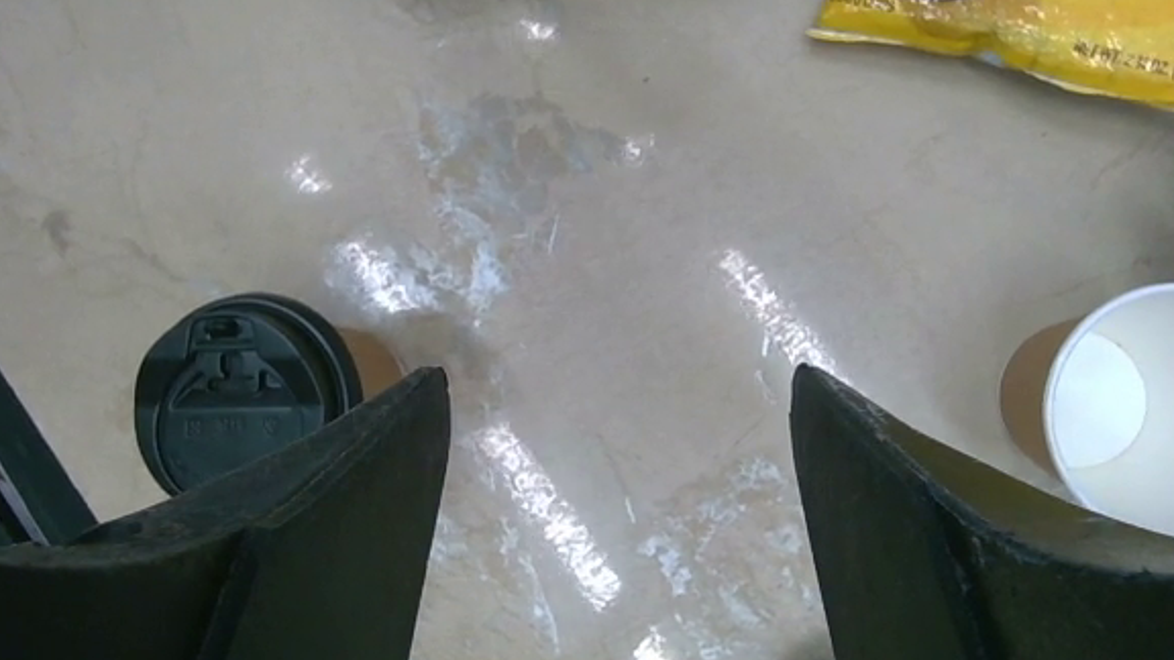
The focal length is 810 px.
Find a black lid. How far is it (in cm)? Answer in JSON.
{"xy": [253, 371], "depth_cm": 29.7}
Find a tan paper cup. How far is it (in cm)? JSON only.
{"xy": [1136, 398], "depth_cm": 34.2}
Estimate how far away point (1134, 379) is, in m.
0.343
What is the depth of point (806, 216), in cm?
37.5
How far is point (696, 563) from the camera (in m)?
0.371
